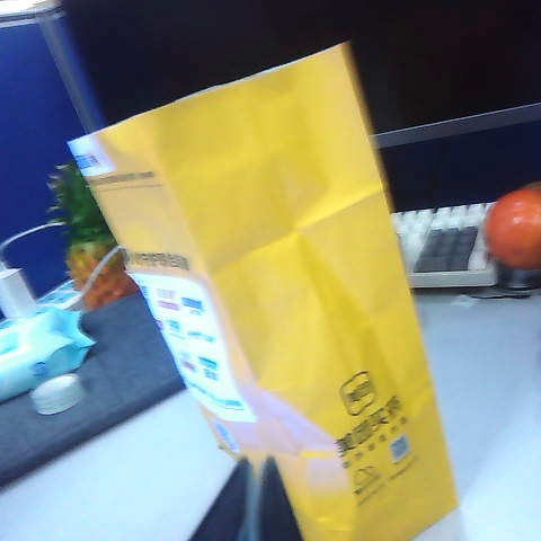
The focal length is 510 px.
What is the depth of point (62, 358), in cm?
58.9
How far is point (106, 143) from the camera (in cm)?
22.6
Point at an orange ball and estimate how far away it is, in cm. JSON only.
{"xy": [526, 222], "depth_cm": 47.9}
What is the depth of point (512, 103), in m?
0.481
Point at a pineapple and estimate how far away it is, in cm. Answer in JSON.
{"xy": [76, 207], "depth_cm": 72.3}
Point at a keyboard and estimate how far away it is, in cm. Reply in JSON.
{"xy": [444, 248], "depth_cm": 57.3}
